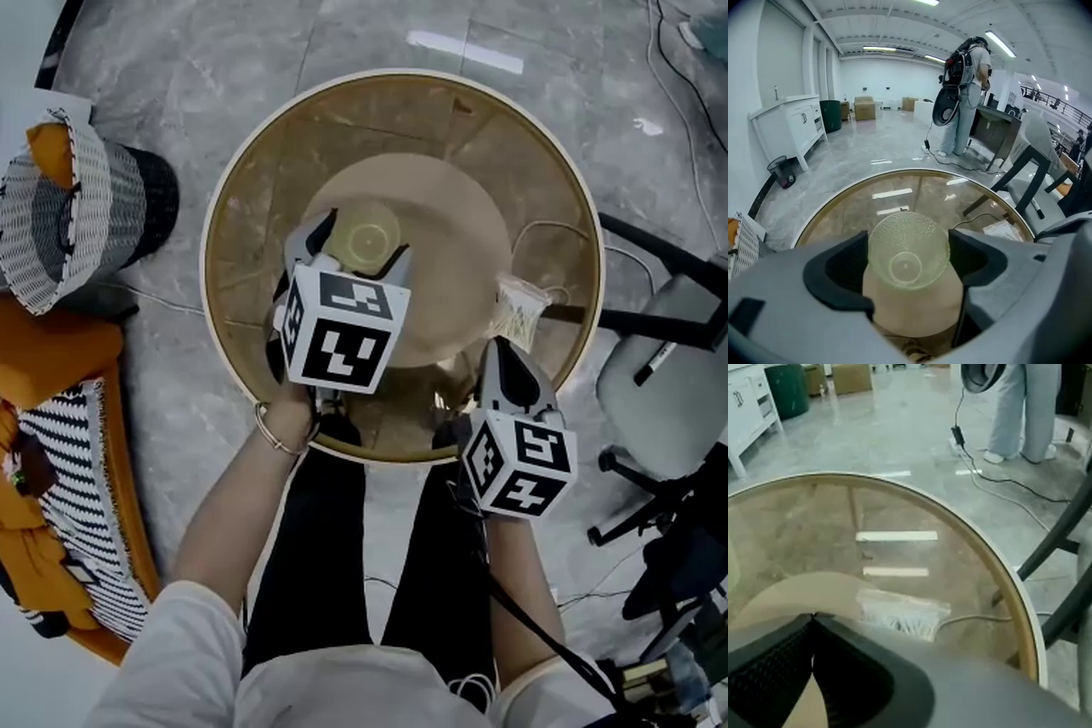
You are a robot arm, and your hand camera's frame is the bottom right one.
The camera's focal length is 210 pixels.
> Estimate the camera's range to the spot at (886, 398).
Around 234.1 centimetres
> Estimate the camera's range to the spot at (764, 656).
Around 6.4 centimetres
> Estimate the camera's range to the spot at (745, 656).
Around 5.8 centimetres
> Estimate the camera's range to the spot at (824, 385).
Around 261.9 centimetres
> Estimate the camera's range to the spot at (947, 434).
Around 156.0 centimetres
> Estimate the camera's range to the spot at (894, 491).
Around 36.2 centimetres
